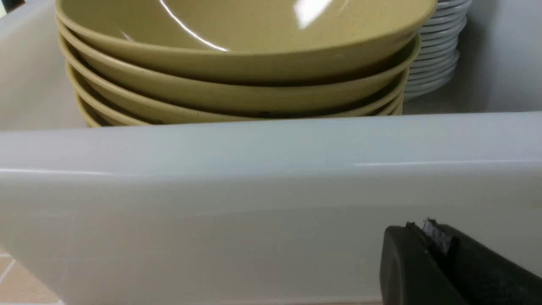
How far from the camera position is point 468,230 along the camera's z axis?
143 mm

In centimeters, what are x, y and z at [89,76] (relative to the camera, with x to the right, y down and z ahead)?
(-9.3, -4.1, 19.6)

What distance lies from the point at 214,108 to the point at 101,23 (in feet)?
0.385

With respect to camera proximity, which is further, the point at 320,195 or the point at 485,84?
the point at 485,84

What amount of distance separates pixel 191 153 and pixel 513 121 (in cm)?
11.3

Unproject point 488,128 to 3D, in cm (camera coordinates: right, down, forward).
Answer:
(7.4, -1.0, 13.2)

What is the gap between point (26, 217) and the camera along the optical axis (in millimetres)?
142

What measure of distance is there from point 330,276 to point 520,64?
0.260 m

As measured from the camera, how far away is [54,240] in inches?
6.05

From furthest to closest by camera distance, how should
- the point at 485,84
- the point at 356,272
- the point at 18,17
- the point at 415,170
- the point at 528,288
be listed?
1. the point at 485,84
2. the point at 18,17
3. the point at 356,272
4. the point at 415,170
5. the point at 528,288

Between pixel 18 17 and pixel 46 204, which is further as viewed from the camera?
pixel 18 17

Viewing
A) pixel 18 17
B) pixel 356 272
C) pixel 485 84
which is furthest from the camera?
pixel 485 84

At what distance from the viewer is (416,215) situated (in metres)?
0.136

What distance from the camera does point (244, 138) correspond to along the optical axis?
135 millimetres

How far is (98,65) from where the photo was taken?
0.623 feet

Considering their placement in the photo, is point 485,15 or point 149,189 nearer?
point 149,189

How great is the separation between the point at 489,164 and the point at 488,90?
10.92 inches

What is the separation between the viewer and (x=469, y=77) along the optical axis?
0.386 metres

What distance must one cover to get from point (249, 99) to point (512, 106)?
0.259 meters

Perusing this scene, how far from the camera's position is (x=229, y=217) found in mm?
140

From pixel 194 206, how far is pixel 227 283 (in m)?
0.061

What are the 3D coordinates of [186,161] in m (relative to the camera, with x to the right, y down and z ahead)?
(-0.029, 0.001, 0.129)

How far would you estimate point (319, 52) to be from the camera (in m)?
0.164
